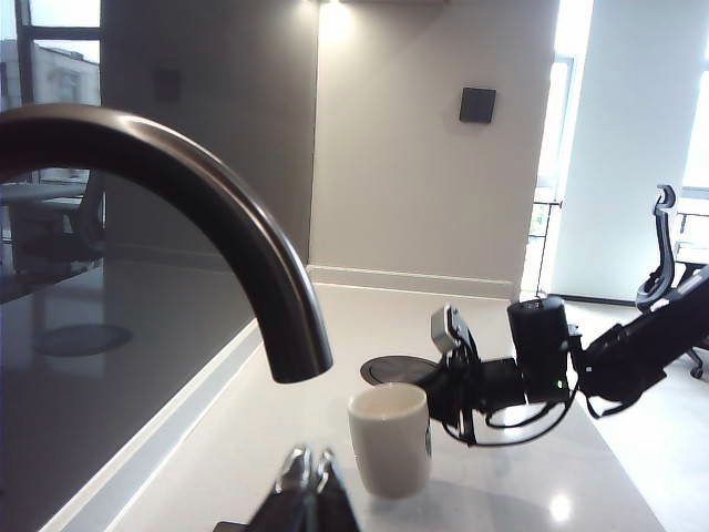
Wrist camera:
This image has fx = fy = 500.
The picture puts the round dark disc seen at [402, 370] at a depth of 899 millimeters.
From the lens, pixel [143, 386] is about 595 millimeters away.
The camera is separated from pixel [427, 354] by 982 millimeters.
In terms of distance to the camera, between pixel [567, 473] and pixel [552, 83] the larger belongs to pixel [552, 83].
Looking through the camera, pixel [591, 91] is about 3381 millimeters away.
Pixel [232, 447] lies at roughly 660 millimeters from the camera.
